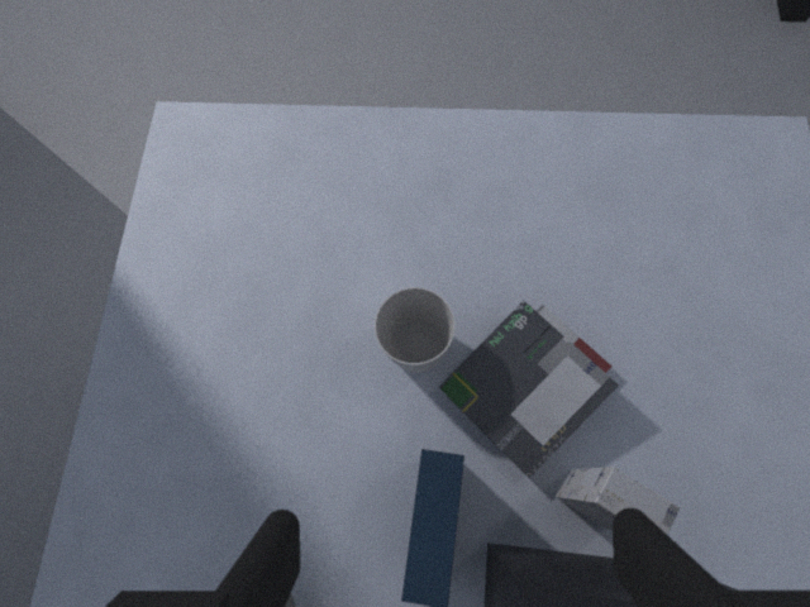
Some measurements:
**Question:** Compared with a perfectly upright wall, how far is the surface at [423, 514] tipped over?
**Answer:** 90°

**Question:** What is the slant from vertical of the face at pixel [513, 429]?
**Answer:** 80°

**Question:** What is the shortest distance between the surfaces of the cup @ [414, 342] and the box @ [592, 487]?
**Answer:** 127 mm

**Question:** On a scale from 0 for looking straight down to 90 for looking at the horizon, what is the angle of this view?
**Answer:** 18°

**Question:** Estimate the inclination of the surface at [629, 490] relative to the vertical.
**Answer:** 90°

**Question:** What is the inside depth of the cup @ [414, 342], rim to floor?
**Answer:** 64 mm

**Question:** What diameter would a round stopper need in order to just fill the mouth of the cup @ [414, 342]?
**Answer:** 58 mm

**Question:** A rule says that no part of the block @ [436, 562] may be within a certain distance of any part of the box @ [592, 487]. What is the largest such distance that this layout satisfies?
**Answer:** 76 mm

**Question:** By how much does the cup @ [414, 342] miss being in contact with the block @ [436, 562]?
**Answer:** 60 mm

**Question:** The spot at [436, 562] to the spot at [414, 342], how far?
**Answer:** 181 mm

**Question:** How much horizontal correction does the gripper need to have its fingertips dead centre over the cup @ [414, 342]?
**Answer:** 129 mm

